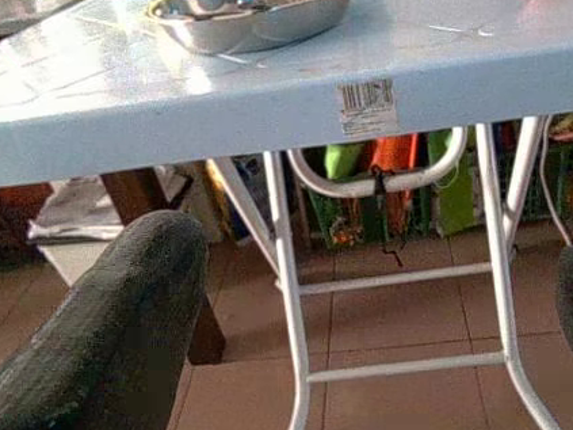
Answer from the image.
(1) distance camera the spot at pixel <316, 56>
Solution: 34.7 centimeters
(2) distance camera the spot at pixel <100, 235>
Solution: 120.4 centimeters
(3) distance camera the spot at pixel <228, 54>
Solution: 38.4 centimeters
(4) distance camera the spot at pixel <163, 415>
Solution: 8.6 centimeters
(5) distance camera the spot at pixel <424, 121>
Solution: 31.7 centimeters
